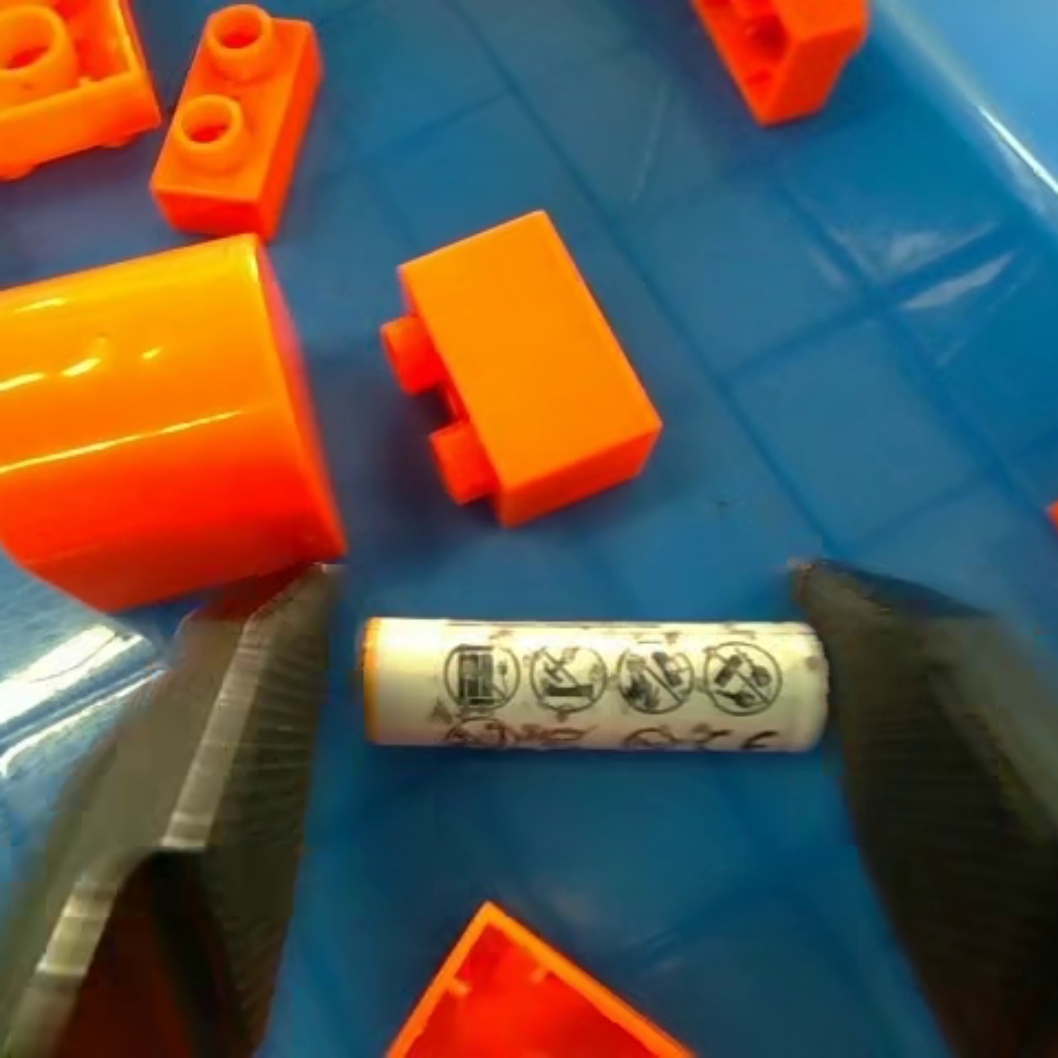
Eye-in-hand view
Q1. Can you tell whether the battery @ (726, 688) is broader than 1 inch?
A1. nope

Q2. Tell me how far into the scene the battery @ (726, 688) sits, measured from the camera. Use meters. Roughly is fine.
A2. 0.09 meters, roughly.

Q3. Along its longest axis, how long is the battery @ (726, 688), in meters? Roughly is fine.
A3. Best guess, 0.05 meters.

